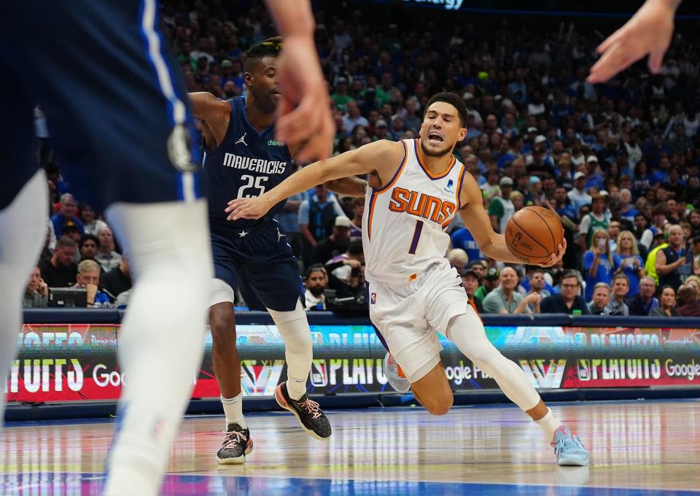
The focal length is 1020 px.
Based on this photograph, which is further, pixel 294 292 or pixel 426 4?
pixel 426 4

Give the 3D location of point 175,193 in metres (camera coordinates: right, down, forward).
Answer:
(-0.33, -0.10, 1.94)

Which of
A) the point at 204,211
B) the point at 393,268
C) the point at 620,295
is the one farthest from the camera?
the point at 620,295

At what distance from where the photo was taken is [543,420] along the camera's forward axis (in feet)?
18.3

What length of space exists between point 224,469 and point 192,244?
3.27m

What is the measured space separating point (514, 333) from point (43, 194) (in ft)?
33.8

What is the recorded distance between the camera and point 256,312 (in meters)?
10.7

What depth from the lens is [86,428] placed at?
8555 millimetres

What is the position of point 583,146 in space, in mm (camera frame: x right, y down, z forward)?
(4641, -2020, 20297)

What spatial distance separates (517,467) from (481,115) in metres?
16.6

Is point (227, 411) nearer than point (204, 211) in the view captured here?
No

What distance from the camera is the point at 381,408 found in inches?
455

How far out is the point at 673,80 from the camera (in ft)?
81.4

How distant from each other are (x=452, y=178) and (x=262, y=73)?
4.66 ft

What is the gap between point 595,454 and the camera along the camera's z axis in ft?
18.9

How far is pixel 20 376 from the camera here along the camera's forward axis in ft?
30.7

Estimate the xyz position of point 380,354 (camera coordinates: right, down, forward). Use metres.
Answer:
(0.34, 1.21, 11.61)

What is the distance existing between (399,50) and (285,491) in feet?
63.4

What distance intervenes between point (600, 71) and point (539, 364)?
10245 mm

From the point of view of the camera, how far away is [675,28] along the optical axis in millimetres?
27453

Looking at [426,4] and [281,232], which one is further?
[426,4]

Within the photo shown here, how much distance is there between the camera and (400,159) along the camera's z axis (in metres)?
6.50

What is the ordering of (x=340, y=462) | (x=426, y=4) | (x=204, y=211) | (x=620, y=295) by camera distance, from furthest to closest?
1. (x=426, y=4)
2. (x=620, y=295)
3. (x=340, y=462)
4. (x=204, y=211)
